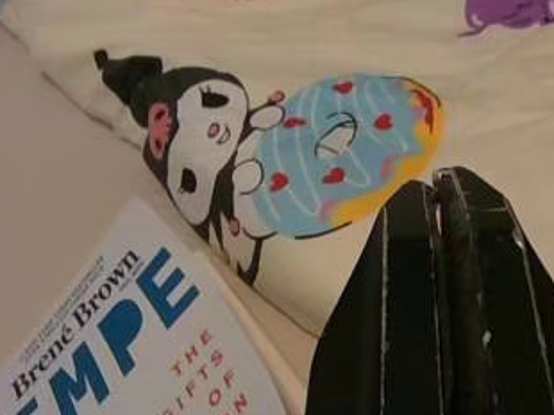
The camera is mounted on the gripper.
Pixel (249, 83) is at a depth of 0.491 m.
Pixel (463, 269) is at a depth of 0.078 m.
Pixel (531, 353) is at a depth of 0.069 m.
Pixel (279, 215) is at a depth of 0.408 m.
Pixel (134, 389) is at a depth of 0.374 m.
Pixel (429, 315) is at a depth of 0.076 m.
